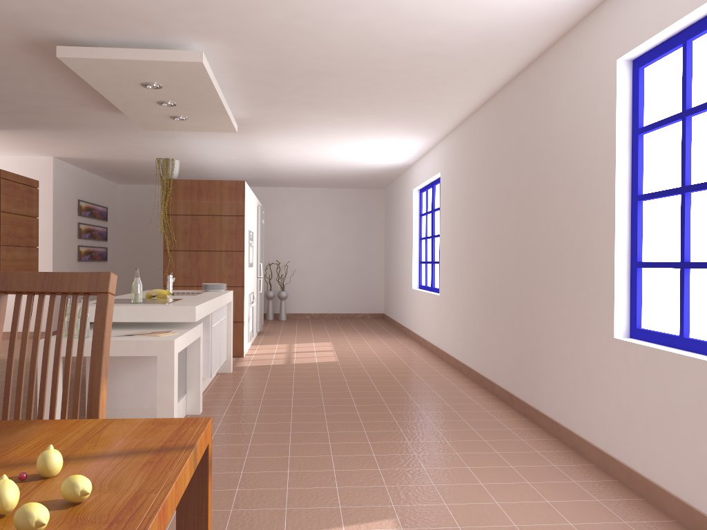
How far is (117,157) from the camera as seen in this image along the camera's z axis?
27.6ft

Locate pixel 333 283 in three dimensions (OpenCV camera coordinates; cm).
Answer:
(-38, 35, 1173)

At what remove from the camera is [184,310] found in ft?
12.8

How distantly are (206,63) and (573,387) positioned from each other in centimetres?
309

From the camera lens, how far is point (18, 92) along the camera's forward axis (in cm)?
515

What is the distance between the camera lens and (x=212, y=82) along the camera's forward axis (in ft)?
14.3

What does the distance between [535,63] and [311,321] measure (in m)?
7.49

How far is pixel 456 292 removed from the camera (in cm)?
636

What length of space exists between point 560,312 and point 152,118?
3849mm

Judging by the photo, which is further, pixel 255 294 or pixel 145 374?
pixel 255 294

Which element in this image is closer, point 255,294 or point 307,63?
point 307,63

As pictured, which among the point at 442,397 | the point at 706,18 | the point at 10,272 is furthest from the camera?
the point at 442,397

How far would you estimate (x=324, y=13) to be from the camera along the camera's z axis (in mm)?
3467

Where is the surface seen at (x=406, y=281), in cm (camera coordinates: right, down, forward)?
(81, 25, 935)

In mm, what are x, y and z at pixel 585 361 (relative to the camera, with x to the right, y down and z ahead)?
(1314, 545, 3463)

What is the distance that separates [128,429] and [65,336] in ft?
8.47

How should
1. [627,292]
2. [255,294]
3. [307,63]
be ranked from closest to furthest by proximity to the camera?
[627,292] → [307,63] → [255,294]

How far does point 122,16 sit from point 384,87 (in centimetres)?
212

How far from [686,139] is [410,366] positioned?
4.14 metres

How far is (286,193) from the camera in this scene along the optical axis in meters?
11.6

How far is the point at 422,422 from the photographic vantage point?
13.7 ft

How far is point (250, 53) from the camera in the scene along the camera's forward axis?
163 inches
